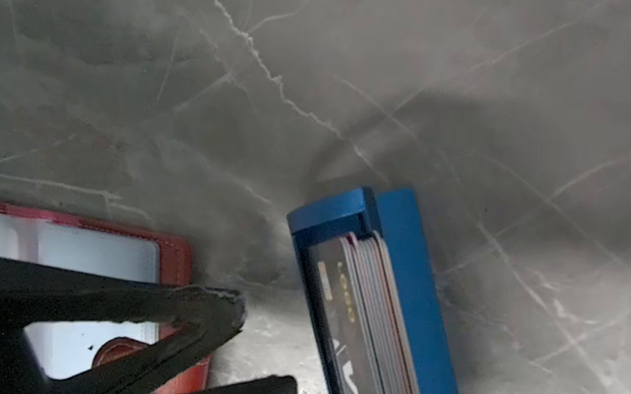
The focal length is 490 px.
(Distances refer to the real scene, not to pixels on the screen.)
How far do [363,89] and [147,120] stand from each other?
0.316 feet

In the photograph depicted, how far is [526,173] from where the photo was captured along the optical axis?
158 mm

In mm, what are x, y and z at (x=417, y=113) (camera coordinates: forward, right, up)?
(173, 37, 26)

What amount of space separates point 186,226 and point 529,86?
14.3 centimetres

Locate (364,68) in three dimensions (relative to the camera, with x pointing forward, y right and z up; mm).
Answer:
(181, 19, 42)

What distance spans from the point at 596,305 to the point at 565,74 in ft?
0.23

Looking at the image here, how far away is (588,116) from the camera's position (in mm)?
150

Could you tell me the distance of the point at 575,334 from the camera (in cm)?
15.0

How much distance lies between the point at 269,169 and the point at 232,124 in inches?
0.89

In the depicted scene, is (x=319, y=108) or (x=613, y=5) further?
(x=319, y=108)

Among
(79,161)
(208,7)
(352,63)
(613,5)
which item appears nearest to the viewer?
(613,5)

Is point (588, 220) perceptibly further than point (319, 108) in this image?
No

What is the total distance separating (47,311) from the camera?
148 millimetres

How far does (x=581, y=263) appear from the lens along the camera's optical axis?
5.92 inches

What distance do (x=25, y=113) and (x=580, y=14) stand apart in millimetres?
236

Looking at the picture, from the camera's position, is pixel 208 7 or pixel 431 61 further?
pixel 208 7

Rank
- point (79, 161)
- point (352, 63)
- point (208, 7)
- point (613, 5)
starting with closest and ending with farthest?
point (613, 5), point (352, 63), point (208, 7), point (79, 161)

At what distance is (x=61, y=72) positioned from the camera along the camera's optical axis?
0.789 feet

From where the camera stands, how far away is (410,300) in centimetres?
14.2

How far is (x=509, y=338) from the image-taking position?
15.9 cm

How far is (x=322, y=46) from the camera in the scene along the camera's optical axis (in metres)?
0.19

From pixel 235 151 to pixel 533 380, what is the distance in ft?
0.45

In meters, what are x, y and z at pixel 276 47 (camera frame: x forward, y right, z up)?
(0.196, -0.013, 0.051)
